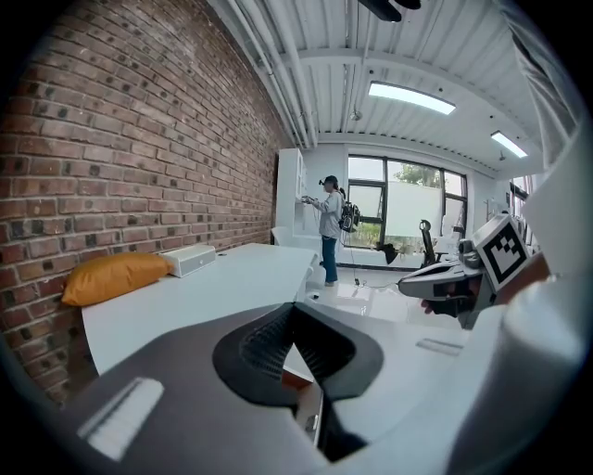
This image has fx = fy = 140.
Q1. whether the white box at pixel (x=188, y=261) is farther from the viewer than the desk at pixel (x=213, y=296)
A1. yes

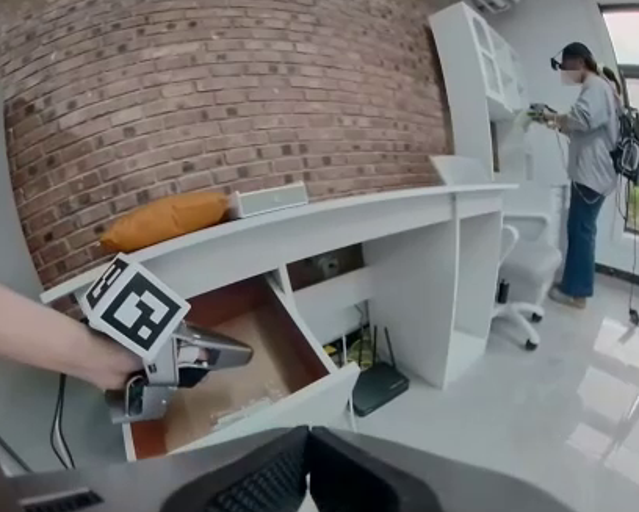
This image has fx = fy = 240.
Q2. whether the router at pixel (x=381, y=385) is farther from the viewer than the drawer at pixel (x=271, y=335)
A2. yes

